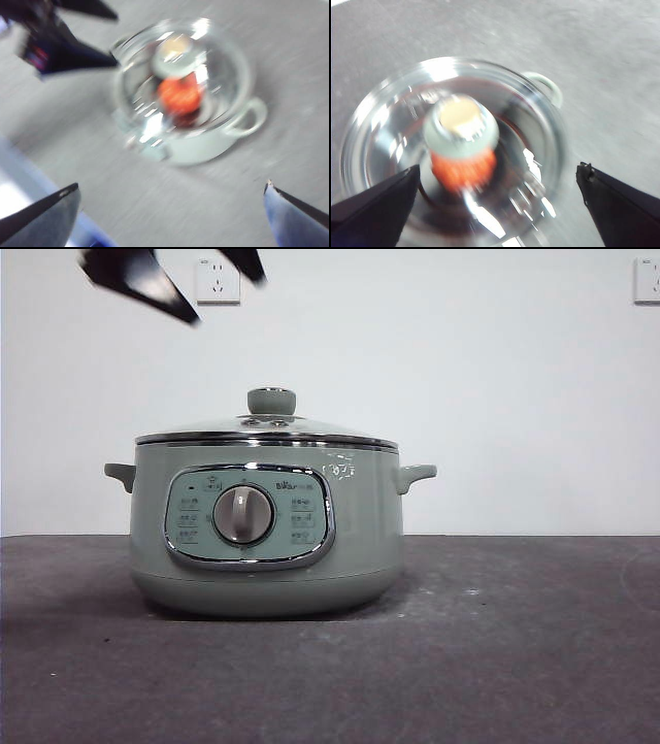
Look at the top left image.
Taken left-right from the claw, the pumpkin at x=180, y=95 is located 1.4 cm to the right.
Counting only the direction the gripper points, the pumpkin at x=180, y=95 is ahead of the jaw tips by 34.2 cm.
